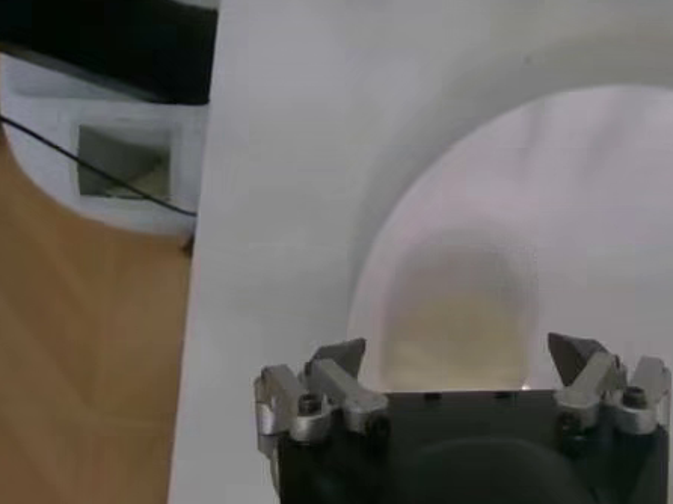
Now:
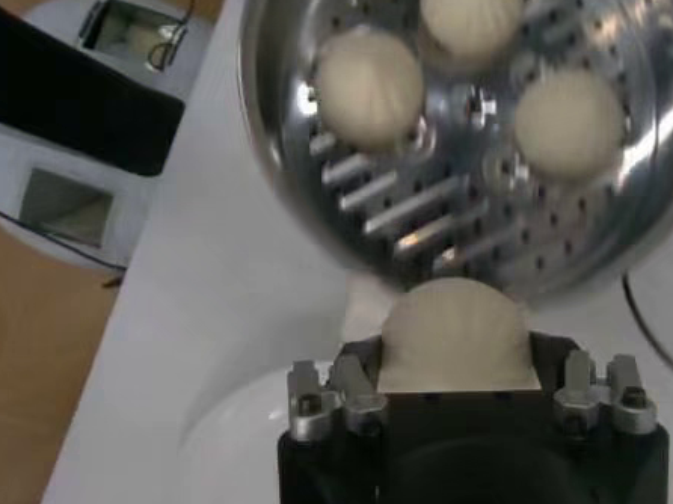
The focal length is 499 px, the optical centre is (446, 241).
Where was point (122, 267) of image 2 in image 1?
[198, 215]
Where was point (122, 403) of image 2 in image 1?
[251, 248]
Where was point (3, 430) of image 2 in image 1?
[119, 433]
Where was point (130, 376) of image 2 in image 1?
[252, 206]
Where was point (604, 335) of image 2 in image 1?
out of view
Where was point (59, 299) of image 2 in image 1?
[140, 284]
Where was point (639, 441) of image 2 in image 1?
on the gripper
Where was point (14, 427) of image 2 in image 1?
[128, 428]
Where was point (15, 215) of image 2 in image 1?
[72, 181]
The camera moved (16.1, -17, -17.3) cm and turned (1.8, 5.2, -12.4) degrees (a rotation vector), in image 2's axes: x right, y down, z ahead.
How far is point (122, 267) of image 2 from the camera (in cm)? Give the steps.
In image 1: (198, 215)
Lens distortion: small
Corrected for the turn = (198, 215) rotated by (-1.8, -5.2, 12.4) degrees = (150, 169)
Disparity in y = 169 − 267 = -98 px
Pixels from centre = 169 − 241 = -72 px
Depth = (focal length × move down − pixels from centre × move ahead) ÷ disparity = (499 × (-17) − (-72) × (-17.3)) ÷ (-98) = (-8483 − 1245.6) ÷ (-98) = -9728.6 ÷ (-98) = 99.3 cm
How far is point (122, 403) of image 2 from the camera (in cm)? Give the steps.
In image 1: (251, 248)
Lens distortion: small
Corrected for the turn = (251, 248) rotated by (-1.8, -5.2, 12.4) degrees = (199, 215)
Disparity in y = 215 − 403 = -188 px
Pixels from centre = 215 − 241 = -26 px
Depth = (focal length × move down − pixels from centre × move ahead) ÷ disparity = (499 × (-17) − (-26) × (-17.3)) ÷ (-188) = (-8483 − 449.8) ÷ (-188) = -8932.8 ÷ (-188) = 47.5 cm
